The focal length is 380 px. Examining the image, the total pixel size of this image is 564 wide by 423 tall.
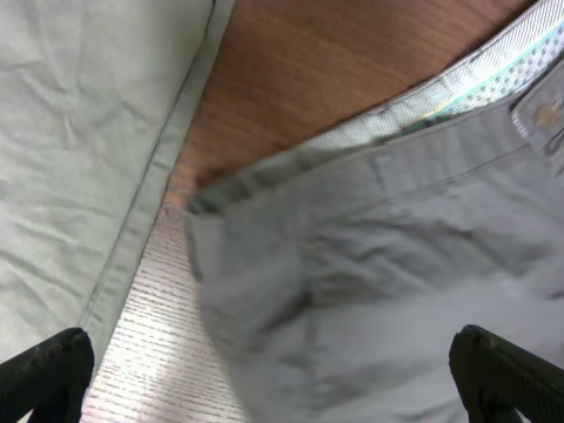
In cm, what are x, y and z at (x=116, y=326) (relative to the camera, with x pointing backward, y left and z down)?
(-24.2, 10.6, 7.4)

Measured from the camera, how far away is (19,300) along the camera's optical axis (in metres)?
0.22

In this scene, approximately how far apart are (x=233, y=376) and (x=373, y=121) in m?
0.20

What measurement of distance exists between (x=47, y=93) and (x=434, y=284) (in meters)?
0.28

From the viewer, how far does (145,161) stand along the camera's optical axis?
226 mm

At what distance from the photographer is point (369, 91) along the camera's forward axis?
10.00 inches

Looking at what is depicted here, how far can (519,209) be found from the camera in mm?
284

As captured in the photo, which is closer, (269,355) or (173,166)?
(173,166)

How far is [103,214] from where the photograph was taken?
0.742 feet

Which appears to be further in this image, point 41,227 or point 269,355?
point 269,355

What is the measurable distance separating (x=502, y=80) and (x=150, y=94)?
0.779 ft

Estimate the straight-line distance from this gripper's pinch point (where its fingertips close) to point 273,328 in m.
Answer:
0.17

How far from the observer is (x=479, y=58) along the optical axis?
0.27 meters

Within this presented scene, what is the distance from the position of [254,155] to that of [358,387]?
182 mm

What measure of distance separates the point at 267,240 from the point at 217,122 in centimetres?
8.2

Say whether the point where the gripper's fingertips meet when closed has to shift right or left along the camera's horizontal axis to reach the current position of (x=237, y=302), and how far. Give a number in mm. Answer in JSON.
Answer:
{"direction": "left", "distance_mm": 27}

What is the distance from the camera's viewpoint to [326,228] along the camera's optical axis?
259 millimetres

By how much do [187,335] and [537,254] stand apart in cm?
26.4

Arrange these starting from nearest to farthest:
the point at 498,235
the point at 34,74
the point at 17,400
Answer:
the point at 17,400 → the point at 34,74 → the point at 498,235

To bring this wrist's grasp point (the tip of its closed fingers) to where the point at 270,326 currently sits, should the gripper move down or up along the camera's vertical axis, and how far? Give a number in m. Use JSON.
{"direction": "down", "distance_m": 0.044}

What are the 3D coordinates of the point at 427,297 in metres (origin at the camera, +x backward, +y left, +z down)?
(-0.279, -0.105, 0.063)

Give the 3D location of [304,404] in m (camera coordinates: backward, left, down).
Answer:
(-0.271, -0.016, 0.138)

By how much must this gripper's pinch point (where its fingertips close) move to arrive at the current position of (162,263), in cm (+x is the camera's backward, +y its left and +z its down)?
(-14.8, 7.4, 0.0)

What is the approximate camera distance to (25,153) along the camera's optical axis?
0.21m

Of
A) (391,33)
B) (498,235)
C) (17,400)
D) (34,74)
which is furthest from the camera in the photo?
(498,235)

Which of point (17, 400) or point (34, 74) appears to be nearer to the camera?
point (17, 400)

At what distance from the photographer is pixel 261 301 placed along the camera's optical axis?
0.26m
